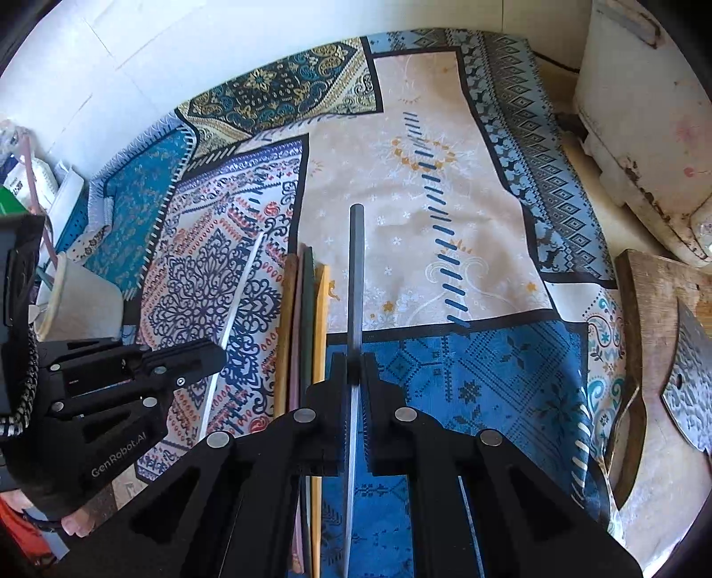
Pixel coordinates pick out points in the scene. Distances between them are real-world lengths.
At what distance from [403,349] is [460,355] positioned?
3.4 cm

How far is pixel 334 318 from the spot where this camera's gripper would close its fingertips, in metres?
0.045

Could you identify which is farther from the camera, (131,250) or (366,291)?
(131,250)

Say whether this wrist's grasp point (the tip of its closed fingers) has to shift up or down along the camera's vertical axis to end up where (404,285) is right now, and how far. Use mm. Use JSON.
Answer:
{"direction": "up", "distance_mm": 41}

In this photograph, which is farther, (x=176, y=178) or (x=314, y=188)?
(x=176, y=178)

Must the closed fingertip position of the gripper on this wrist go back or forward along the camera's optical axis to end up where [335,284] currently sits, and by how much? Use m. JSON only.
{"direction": "forward", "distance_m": 0.045}

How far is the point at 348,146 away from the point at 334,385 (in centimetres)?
19.7

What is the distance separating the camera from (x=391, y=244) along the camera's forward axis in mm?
175

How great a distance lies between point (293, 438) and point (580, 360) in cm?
17.1

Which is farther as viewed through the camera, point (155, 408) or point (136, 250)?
point (136, 250)

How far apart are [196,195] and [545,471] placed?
0.368 meters

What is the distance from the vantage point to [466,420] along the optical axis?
0.430 ft

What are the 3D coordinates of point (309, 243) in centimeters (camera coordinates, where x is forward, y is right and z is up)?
(18.5, -2.7, 3.4)

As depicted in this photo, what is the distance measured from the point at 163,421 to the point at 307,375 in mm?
86

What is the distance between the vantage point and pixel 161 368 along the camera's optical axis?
11.3cm

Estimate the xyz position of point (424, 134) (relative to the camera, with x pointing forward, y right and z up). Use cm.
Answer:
(20.6, 6.7, 14.1)

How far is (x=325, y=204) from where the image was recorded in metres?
0.195

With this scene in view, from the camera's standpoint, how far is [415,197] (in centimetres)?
18.2

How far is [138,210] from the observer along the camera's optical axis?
27.1 centimetres

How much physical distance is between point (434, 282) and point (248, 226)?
0.493 ft

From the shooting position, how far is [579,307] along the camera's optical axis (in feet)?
0.431

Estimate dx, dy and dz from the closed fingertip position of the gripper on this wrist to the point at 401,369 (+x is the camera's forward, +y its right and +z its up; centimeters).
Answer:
(2.0, 2.9, -0.6)

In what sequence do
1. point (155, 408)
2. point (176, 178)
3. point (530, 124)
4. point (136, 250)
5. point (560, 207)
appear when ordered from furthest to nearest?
point (176, 178), point (136, 250), point (530, 124), point (560, 207), point (155, 408)

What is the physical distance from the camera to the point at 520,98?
163mm

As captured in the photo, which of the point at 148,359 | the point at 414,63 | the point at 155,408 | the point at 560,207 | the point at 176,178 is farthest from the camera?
the point at 176,178

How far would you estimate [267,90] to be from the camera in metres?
0.237

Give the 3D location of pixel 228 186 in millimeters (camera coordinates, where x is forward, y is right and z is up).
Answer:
(235, -117, 104)
